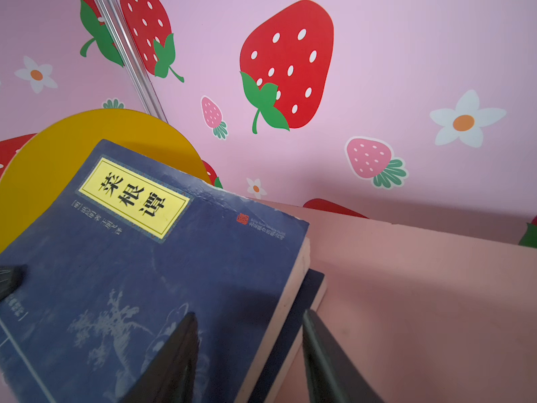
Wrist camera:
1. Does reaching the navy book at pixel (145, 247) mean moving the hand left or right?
left
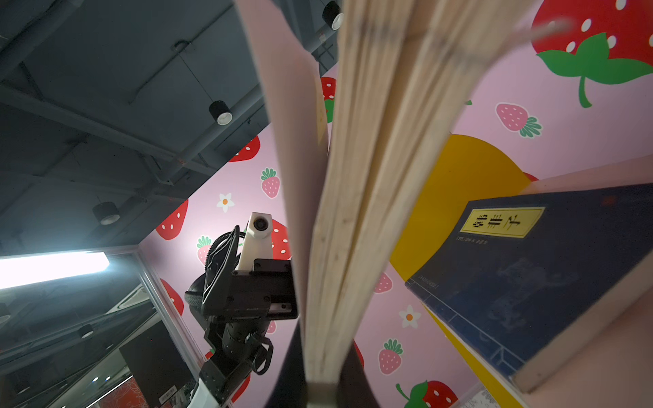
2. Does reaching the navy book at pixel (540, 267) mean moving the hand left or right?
right
